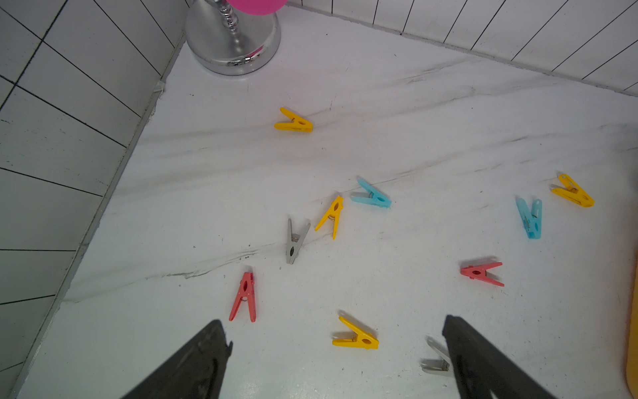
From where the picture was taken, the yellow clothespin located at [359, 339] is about 27.3 cm away.
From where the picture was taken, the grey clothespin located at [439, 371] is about 27.0 cm away.
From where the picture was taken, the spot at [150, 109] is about 37.8 cm away.
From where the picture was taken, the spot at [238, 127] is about 33.8 cm away.
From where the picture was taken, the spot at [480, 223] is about 32.3 cm away.
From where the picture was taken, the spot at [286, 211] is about 31.4 cm away.
